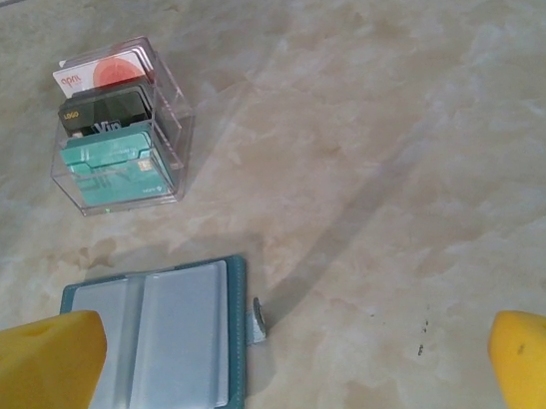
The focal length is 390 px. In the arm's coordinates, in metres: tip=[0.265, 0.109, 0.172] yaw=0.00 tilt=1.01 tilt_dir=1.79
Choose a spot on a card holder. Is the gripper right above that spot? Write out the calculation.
Card holder: at (156, 339)
Going straight down, the gripper lands at: (387, 376)
Gap right in the image ≈ -0.155 m
Gap up in the image ≈ 0.027 m
Image right, in the arm's axes = (cos(yaw), sin(yaw)) = (cos(0.00), sin(0.00)) = (1.000, 0.000)
Image up, in the arm's axes = (-sin(yaw), cos(yaw)) = (0.000, 1.000)
Move = gap right × image right + gap up × image up = -0.155 × (1.000, 0.000) + 0.027 × (0.000, 1.000) = (-0.155, 0.027) m
Target = tip + move = (0.265, 0.109) + (-0.155, 0.027) = (0.110, 0.136) m
Length of the move = √((-0.155)² + 0.027²) = 0.157 m
Lined up (within 0.02 m)? 0.157 ≥ 0.02, so no
